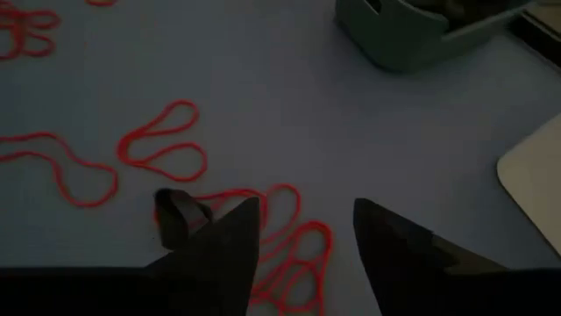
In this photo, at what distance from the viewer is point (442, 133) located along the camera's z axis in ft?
0.878

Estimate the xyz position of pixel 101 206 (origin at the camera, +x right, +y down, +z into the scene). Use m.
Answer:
(-0.138, 0.036, 0.215)

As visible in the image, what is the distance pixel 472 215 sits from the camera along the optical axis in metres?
0.233

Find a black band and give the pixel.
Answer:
(176, 215)

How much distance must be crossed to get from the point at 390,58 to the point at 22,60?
35.3 centimetres

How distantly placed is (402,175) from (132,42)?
29.3 cm

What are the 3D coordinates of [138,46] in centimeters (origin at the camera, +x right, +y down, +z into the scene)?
(-14.7, -11.5, 28.8)

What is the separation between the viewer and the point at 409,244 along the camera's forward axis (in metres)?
0.069

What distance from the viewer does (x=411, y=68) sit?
285 millimetres

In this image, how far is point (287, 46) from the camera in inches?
11.89

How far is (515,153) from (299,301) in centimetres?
21.0

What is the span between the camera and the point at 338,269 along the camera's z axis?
0.207 metres

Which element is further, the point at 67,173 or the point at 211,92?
the point at 211,92

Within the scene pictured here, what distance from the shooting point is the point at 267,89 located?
0.275 meters

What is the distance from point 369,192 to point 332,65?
0.458 feet

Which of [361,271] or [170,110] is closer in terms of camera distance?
[361,271]

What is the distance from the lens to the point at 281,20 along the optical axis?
0.320 metres
